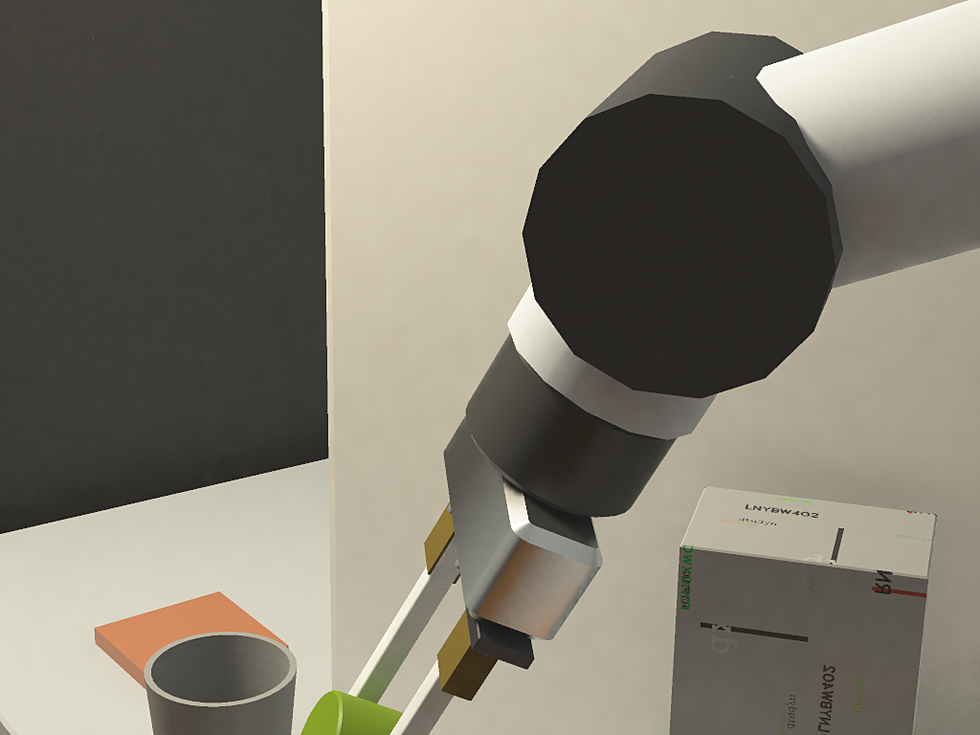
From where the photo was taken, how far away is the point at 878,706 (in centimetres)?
79.4

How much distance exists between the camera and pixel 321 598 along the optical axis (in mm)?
1127

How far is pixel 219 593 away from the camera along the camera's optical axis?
111.0cm

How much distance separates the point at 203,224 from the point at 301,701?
14.11 inches

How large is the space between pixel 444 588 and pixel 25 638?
0.409m

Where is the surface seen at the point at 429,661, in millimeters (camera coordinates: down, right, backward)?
(146, -30, -968)

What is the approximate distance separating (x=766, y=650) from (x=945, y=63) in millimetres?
297

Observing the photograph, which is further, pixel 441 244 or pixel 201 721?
pixel 441 244

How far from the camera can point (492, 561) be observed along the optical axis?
65.8 centimetres

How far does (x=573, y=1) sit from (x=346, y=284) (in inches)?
6.96

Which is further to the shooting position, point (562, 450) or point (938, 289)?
point (938, 289)

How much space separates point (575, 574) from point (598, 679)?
289 millimetres

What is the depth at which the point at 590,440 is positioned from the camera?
65.3cm

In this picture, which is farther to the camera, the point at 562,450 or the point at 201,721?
the point at 201,721

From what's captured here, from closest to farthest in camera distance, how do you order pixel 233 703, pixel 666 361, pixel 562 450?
pixel 666 361 < pixel 562 450 < pixel 233 703

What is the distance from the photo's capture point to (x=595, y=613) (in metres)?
0.925

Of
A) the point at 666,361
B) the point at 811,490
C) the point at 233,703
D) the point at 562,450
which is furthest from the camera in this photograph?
the point at 811,490

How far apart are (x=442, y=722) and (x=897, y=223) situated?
46.2 centimetres

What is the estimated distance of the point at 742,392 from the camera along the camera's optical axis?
0.862 metres

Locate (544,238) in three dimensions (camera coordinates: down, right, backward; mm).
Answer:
(-40, 17, -614)

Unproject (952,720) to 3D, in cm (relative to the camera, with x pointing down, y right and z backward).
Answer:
(15.8, 20.7, -87.7)

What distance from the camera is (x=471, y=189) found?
877 millimetres

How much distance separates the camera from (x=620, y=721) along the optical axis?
939mm
